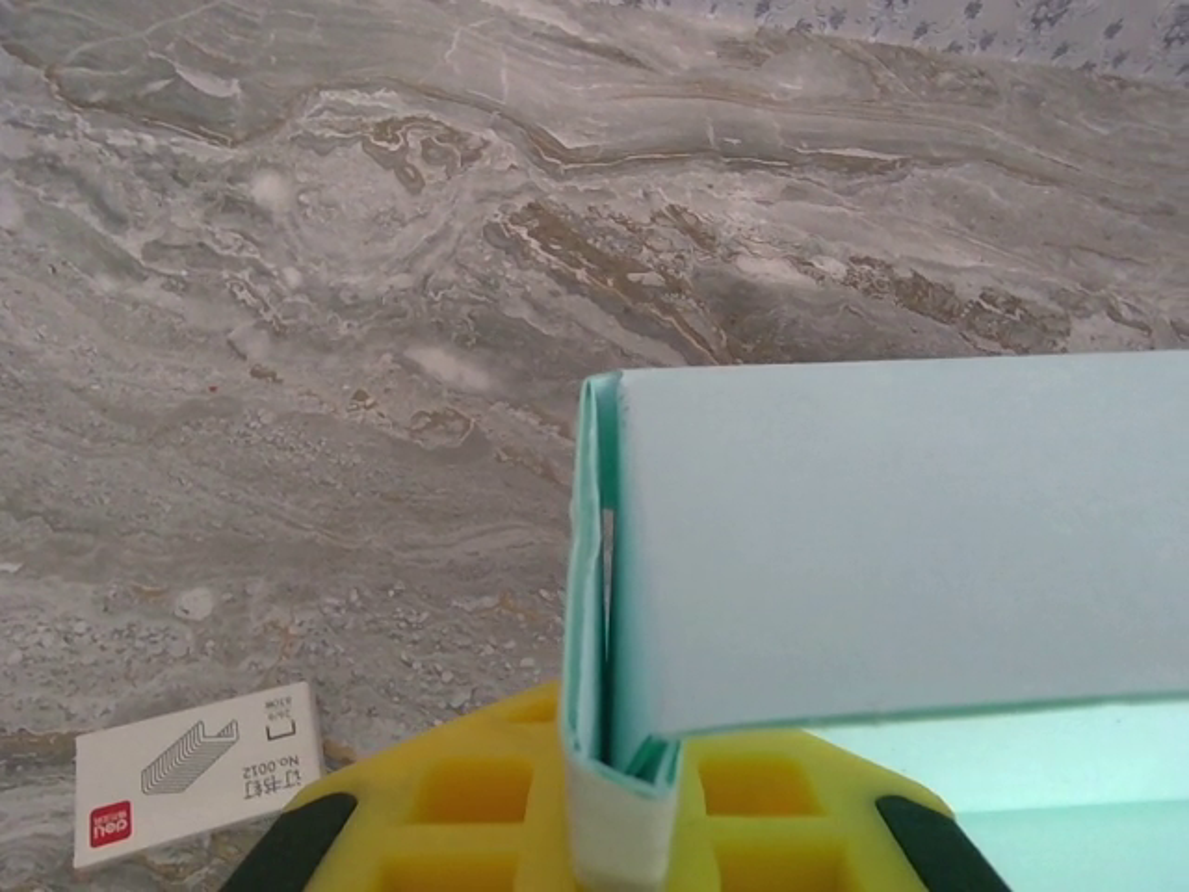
Please report the distance between the lens and the small white staple box. (in millimeters) No need to be exact. Don't use digits. One hundred seventy-eight millimetres
What's the actual width across the small white staple box? (in millimeters) No need to be exact. Don't use digits. Thirty millimetres
